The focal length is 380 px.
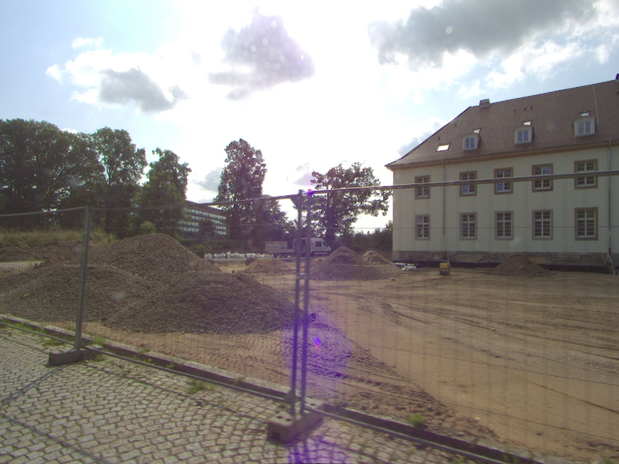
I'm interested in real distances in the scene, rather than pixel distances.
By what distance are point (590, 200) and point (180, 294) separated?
3341 cm

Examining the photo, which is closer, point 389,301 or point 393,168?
point 389,301

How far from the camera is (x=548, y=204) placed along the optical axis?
105ft

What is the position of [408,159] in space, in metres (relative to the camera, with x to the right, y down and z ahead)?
(10.19, -7.19, 39.27)

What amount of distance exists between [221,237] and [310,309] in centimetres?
6664

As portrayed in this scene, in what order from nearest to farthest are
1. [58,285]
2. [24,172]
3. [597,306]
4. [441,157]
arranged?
[58,285] < [597,306] < [441,157] < [24,172]

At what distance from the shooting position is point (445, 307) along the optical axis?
40.1ft

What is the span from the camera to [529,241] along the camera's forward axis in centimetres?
3254

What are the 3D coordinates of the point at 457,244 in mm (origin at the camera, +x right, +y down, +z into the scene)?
(13927, 1115, 35788)

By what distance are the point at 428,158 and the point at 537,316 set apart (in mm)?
28909

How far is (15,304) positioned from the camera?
9.69m

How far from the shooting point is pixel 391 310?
11.7m

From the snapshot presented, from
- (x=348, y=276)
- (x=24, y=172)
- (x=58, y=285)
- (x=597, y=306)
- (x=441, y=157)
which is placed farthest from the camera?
(x=24, y=172)

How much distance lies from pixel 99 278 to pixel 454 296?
12.8 m

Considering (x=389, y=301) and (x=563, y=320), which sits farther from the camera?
(x=389, y=301)

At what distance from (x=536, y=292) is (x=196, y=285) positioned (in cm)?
1475

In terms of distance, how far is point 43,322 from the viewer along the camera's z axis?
8.73m

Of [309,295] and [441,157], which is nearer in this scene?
[309,295]

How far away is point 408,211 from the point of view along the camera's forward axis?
38.5m

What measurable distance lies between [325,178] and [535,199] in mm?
48437

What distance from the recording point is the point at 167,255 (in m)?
12.5

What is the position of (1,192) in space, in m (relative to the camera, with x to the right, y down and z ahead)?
(-62.93, -7.74, 77.76)

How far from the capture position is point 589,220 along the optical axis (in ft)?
100
